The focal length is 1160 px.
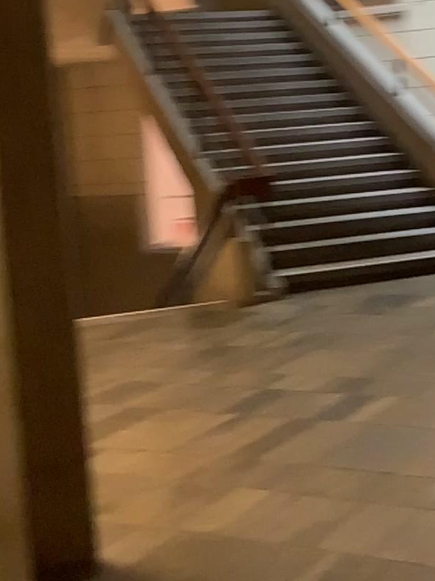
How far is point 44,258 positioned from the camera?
371 centimetres

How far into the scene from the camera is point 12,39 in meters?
3.49

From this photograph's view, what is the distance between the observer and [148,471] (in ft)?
15.8

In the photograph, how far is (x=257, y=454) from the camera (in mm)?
4884

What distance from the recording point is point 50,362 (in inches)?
148

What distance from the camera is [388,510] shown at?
412 cm
